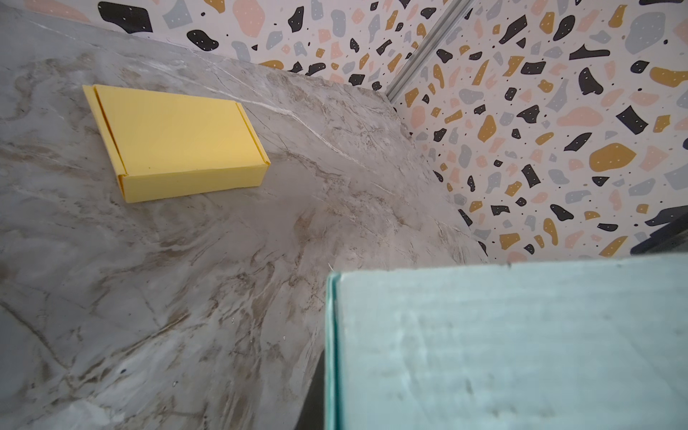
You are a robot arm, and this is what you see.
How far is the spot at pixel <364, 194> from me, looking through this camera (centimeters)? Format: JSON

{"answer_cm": 47}

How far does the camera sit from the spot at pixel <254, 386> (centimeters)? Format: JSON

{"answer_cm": 24}

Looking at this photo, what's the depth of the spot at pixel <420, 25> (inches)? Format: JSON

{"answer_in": 25}

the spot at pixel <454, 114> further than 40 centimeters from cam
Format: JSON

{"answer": true}

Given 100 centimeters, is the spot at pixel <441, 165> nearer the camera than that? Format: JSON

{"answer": true}

